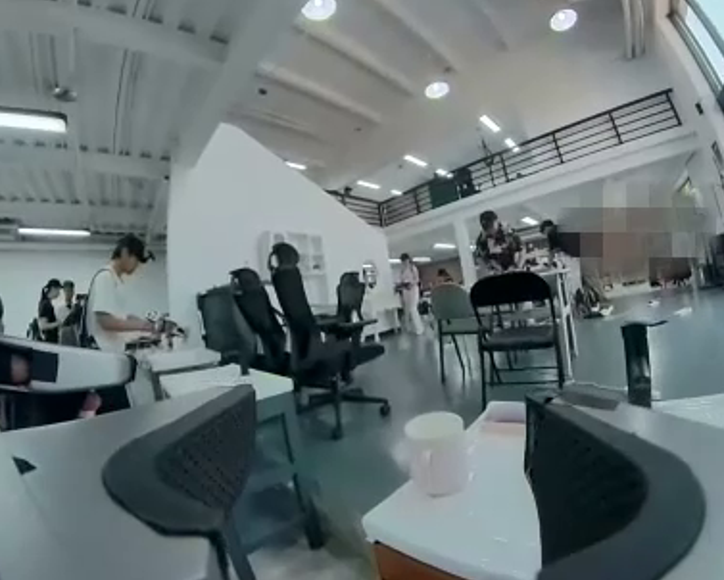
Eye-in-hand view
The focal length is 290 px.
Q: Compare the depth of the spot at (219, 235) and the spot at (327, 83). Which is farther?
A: The spot at (327, 83).
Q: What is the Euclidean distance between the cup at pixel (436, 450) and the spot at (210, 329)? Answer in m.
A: ~2.53 m
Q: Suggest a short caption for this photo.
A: People working in a spacious indoor workshop
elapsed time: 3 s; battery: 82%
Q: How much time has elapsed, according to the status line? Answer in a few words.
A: 3 s
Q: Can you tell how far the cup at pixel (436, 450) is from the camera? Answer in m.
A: Maybe 0.35 m.
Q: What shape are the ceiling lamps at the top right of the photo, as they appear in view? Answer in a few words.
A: Round
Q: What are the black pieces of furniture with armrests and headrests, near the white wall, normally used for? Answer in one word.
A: Sitting
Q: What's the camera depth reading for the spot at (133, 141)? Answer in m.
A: About 2.26 m from the camera.
